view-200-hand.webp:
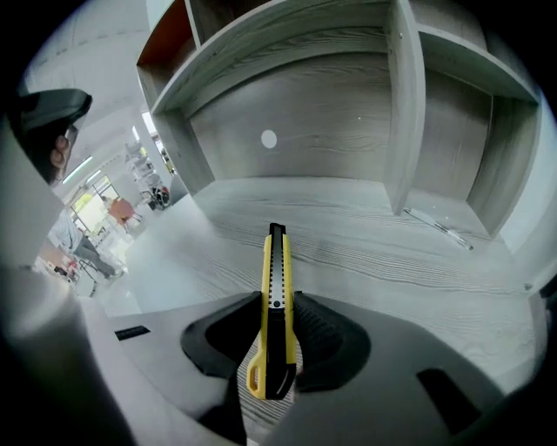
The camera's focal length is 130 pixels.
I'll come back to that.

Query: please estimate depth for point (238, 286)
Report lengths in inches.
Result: 6.2
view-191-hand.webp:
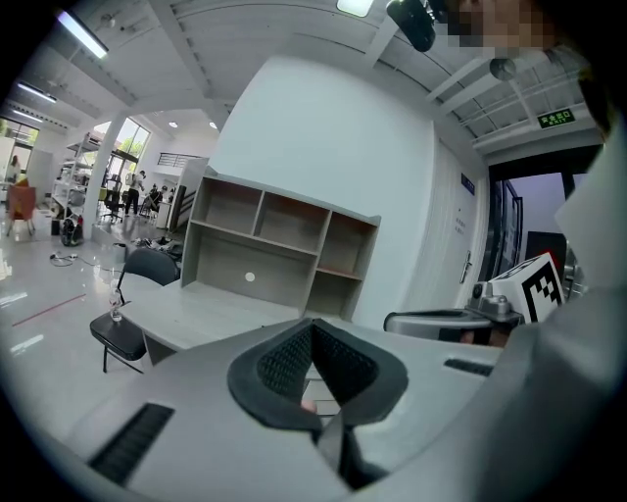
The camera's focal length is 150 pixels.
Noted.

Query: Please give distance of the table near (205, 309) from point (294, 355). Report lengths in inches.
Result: 25.5
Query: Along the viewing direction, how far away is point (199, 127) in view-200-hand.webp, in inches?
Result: 14.4
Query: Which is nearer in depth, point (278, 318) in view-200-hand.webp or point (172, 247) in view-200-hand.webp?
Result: point (278, 318) in view-200-hand.webp
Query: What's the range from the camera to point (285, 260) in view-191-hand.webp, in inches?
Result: 30.5
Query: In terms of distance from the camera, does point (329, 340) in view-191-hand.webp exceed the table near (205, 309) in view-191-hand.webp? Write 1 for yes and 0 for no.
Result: 0
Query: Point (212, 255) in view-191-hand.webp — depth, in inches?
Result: 28.0
